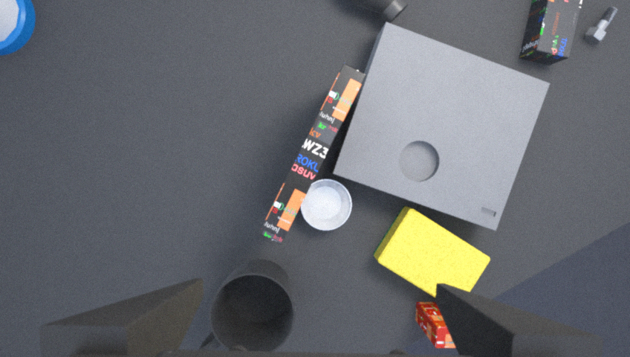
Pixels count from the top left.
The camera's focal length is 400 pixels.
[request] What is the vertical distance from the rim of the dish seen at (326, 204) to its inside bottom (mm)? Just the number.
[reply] 23
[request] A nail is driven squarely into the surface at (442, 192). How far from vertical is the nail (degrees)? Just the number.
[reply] 0
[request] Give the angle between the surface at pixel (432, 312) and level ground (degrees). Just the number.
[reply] 90
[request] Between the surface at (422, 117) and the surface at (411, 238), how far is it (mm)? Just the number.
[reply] 140
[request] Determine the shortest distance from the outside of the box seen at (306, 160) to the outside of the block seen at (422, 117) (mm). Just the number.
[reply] 8
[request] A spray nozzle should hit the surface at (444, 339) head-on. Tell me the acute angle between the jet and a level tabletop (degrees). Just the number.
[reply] 90
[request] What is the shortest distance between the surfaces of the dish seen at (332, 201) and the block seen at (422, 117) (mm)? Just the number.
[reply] 7
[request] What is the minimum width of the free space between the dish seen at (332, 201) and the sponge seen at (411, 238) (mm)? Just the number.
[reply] 55
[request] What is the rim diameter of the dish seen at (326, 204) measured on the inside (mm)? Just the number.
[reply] 58
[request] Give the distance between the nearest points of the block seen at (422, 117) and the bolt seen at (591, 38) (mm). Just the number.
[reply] 94
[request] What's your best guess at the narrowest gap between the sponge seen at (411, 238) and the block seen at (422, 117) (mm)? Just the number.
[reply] 8
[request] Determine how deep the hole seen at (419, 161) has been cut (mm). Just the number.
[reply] 11
